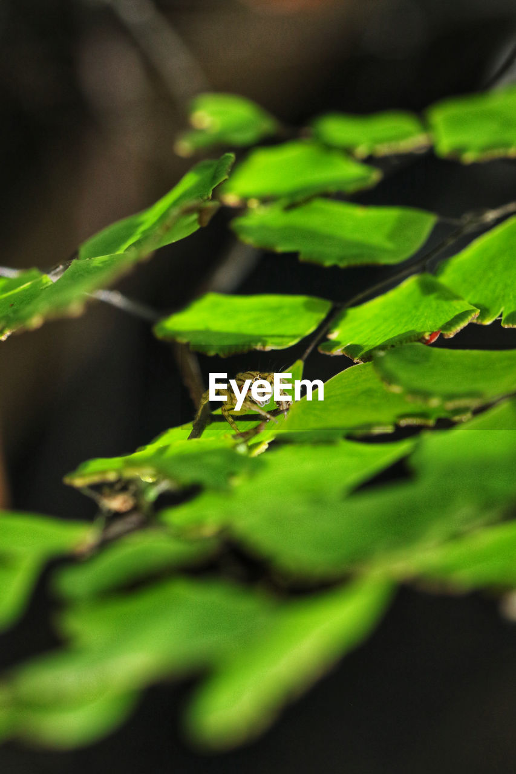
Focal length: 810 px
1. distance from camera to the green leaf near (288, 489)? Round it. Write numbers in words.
Seven centimetres.
